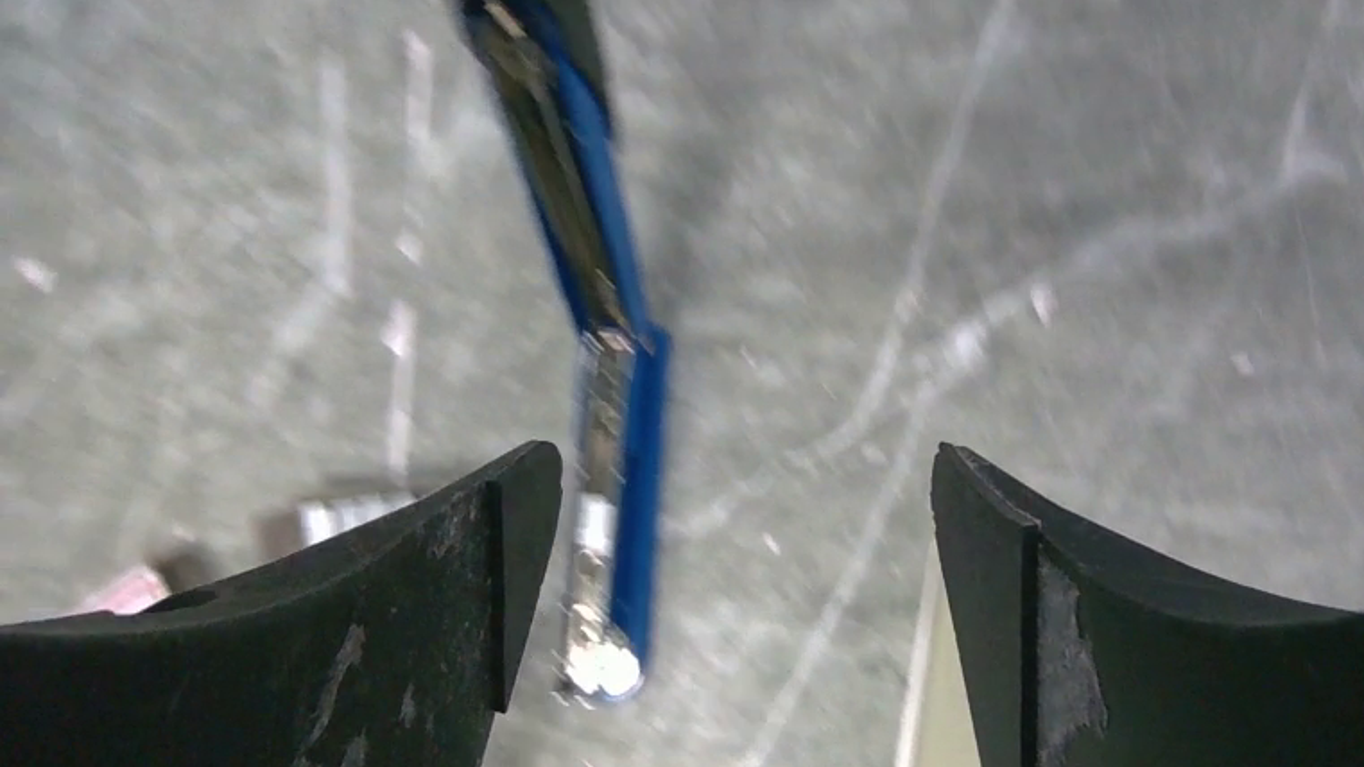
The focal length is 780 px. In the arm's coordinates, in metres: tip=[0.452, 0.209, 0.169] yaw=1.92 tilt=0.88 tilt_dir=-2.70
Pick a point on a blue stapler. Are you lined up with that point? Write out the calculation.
Blue stapler: at (524, 6)
Where the gripper would land, going straight down: (811, 412)
Offset right in the picture ≈ -0.057 m
Offset up in the picture ≈ 0.105 m
Picture right, in the arm's axes = (cos(yaw), sin(yaw)) = (cos(1.92), sin(1.92)) = (-0.342, 0.940)
Picture up, in the arm's axes = (-sin(yaw), cos(yaw)) = (-0.940, -0.342)
Move = offset right * picture right + offset up * picture up = -0.057 * (-0.342, 0.940) + 0.105 * (-0.940, -0.342) = (-0.079, -0.089) m
Goal = tip + move = (0.452, 0.209) + (-0.079, -0.089) = (0.373, 0.120) m
Length of the move = sqrt((-0.079)^2 + (-0.089)^2) = 0.119 m
Lined up (within 0.02 m)? 0.119 >= 0.02, so no
